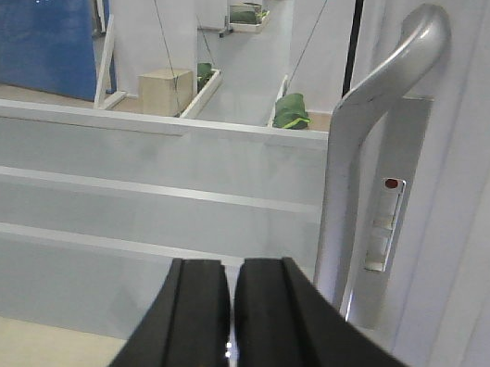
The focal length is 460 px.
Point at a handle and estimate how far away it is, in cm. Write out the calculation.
Position in the image: (344, 202)
Endpoints: (316, 259), (420, 5)
Span in pixels = sqrt((420 - 316)^2 + (259 - 5)^2) = 274 px
Physical span ≈ 18.2 cm
Distance = focal length * physical span / span in pixels = 460 * 18.2 / 274 = 30.6 cm
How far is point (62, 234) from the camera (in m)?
0.415
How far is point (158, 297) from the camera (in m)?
0.100
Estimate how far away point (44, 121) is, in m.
0.381
